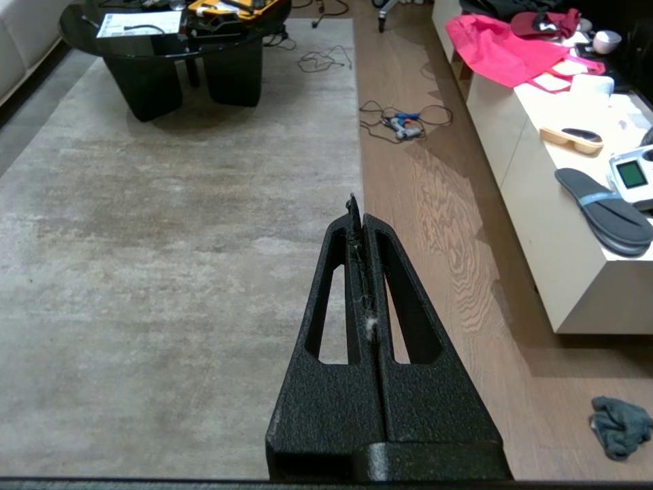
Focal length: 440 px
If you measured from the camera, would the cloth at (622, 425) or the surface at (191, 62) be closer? cloth at (622, 425)
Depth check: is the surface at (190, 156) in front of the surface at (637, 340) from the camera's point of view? Nope
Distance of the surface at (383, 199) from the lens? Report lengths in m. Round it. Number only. 1.6
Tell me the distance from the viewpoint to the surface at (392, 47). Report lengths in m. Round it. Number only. 2.5
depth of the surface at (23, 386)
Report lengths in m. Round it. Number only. 1.1
